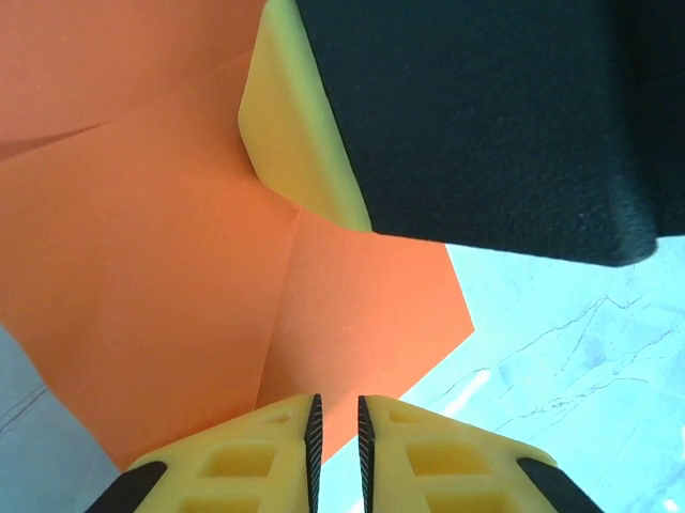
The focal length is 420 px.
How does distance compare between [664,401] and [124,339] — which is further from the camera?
[664,401]

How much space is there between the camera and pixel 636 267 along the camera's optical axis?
0.587ft

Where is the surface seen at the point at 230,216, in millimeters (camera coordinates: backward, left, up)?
(-90, 23, 9)

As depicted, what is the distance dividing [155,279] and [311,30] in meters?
0.056

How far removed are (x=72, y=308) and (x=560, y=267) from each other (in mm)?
149

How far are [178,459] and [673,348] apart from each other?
0.769ft

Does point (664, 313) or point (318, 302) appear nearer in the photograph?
point (318, 302)

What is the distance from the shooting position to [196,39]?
0.084 meters

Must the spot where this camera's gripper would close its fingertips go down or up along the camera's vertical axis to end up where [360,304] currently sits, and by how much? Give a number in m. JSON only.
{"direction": "up", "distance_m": 0.023}

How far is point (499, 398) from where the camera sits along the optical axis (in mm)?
139

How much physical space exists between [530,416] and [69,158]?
15.6 centimetres

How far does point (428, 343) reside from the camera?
0.121 meters

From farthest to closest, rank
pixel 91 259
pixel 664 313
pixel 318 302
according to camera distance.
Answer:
pixel 664 313 → pixel 318 302 → pixel 91 259

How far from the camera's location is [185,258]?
8.6cm

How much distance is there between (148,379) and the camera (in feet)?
0.274

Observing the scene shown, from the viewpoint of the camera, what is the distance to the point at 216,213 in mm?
89

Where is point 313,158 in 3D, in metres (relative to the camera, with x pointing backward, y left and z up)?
(-0.061, 0.003, 0.014)

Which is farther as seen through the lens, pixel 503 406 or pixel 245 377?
pixel 503 406

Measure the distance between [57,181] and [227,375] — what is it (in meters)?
0.050

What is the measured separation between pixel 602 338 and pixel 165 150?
17.4 cm

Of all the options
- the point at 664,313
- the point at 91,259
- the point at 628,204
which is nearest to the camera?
the point at 628,204

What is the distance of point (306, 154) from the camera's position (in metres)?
0.062

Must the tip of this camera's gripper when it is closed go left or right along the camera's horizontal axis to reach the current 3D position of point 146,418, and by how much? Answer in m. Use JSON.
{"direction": "left", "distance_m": 0.039}

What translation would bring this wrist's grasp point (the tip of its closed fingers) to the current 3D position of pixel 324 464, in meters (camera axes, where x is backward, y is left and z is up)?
(-0.013, 0.004, -0.017)

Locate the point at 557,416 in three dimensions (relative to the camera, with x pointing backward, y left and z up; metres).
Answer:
(-0.156, -0.083, -0.060)

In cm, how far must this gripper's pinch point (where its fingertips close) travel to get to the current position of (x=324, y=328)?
2.1

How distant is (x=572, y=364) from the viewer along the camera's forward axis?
159 millimetres
